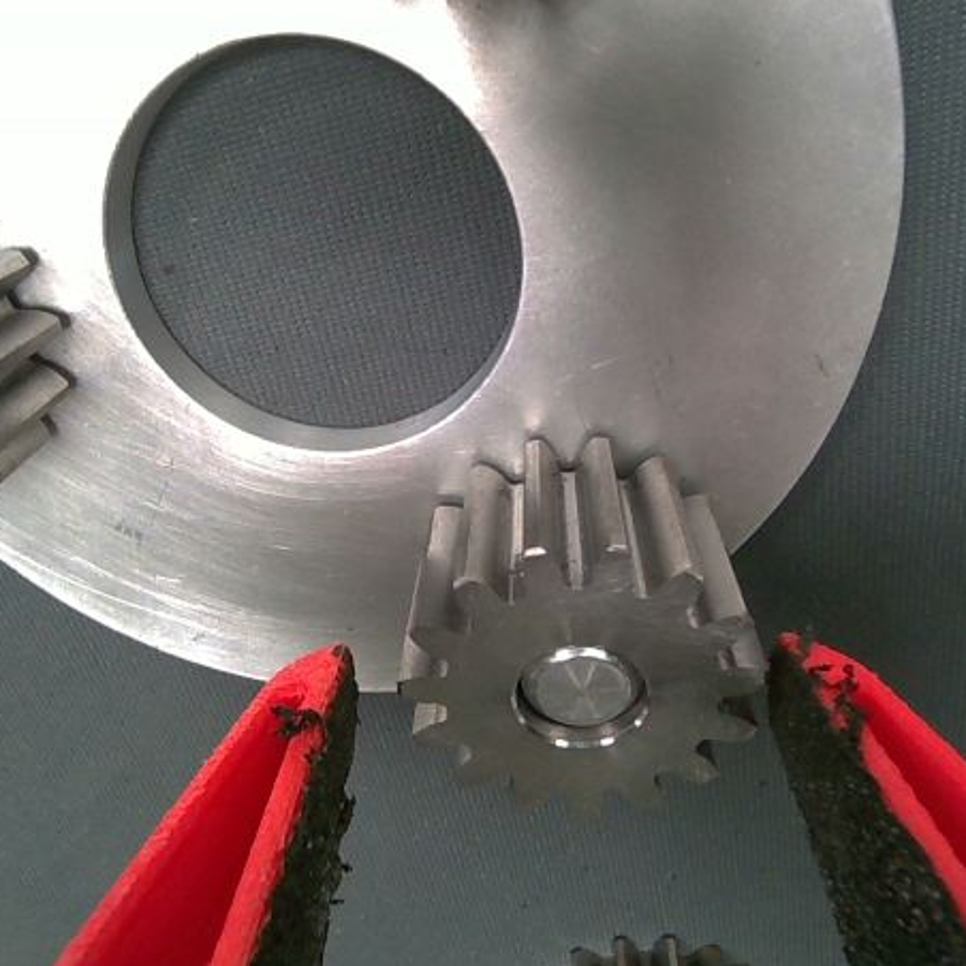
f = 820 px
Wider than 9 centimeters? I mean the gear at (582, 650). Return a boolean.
False
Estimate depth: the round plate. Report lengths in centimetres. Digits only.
8.9
